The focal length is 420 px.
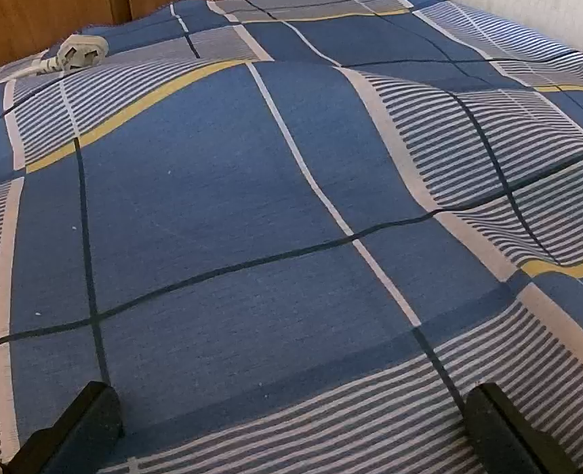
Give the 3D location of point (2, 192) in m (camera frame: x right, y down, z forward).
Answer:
(-0.142, -0.024, 0.168)

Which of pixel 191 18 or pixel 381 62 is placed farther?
pixel 191 18

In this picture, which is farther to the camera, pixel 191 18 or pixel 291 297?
pixel 191 18

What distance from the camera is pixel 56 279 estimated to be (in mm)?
132

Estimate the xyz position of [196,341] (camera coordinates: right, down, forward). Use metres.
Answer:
(-0.028, 0.031, 0.118)

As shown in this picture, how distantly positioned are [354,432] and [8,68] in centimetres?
38.0

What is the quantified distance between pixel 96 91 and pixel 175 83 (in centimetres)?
4.5

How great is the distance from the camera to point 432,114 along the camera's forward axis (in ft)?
0.537

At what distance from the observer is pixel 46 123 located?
187mm

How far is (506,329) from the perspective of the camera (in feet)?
0.382

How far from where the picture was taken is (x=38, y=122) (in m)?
0.187

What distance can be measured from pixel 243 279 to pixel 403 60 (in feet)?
0.684

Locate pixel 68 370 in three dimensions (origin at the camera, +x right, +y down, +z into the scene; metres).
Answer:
(-0.068, 0.039, 0.108)

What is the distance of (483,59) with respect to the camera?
10.99 inches

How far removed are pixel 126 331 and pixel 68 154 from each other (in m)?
0.112

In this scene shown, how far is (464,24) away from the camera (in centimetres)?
31.8

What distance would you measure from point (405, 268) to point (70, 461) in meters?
0.114

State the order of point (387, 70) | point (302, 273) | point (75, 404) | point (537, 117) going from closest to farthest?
point (75, 404)
point (302, 273)
point (537, 117)
point (387, 70)

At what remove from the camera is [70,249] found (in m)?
0.143

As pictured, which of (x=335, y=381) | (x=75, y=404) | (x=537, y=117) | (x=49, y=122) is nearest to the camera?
(x=75, y=404)

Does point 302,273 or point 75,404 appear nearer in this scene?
point 75,404

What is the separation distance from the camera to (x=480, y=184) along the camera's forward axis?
0.161m

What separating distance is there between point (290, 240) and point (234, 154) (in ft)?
0.164
